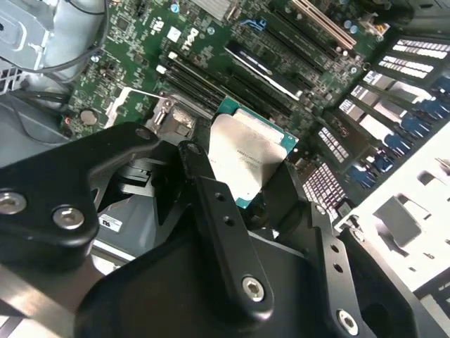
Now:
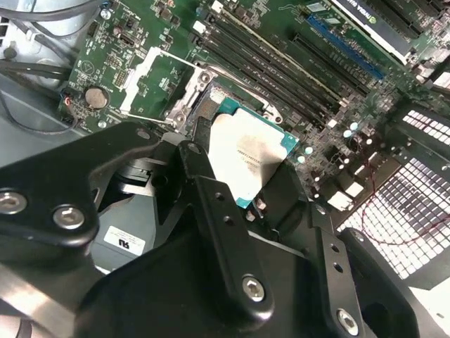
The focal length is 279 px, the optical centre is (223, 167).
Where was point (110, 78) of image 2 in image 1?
[99, 103]
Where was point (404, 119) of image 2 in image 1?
[319, 134]
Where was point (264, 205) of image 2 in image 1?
hidden
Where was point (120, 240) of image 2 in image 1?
[104, 221]
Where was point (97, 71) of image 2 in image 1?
[89, 98]
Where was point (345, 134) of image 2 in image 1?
hidden
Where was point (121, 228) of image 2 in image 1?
[105, 212]
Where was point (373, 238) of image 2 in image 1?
hidden
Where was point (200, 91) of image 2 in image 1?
[165, 113]
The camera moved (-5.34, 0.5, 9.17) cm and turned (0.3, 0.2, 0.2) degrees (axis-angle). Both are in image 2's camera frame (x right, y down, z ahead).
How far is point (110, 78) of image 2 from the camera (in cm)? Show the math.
In image 1: (99, 103)
Lens distortion: small
Without the rotation = (99, 103) rotated by (-0.3, -0.2, -0.2) degrees = (98, 105)
Shift in y = 105 − 78 = 27 px
Pixels from centre = 105 − 167 = -62 px
Depth = (focal length × move down − pixels from centre × move ahead) ÷ shift = (279 × 0.5 − (-62) × 9.17) ÷ 27 = (139.5 − (-568.54)) ÷ 27 = 708.04 ÷ 27 = 26.2 cm
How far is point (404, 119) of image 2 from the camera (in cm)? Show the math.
In image 1: (319, 134)
Lens distortion: small
Without the rotation = (319, 134) rotated by (-0.3, -0.2, -0.2) degrees = (318, 135)
Shift in x = 318 − 404 = -86 px
Pixels from centre = 318 − 223 = 95 px
Depth = (focal length × move right − pixels from centre × move ahead) ÷ shift = (279 × (-5.34) − 95 × 9.17) ÷ (-86) = (-1489.86 − 871.15) ÷ (-86) = -2361.01 ÷ (-86) = 27.5 cm
